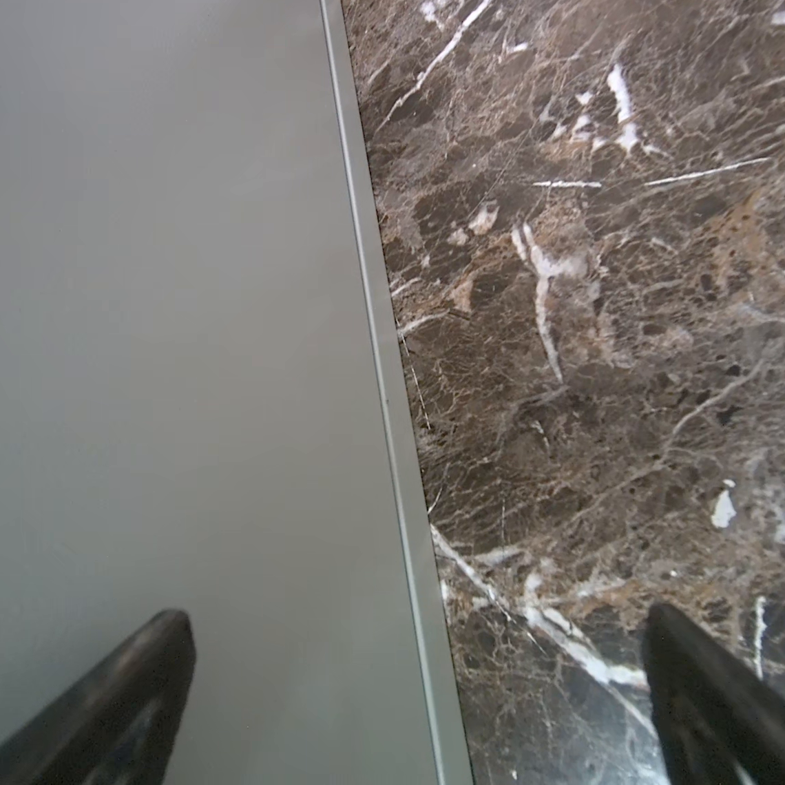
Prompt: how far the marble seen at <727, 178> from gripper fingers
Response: 7.1 in.

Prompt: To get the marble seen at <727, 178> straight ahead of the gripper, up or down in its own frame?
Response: Up.

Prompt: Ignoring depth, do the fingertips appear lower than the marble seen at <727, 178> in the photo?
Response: Yes.

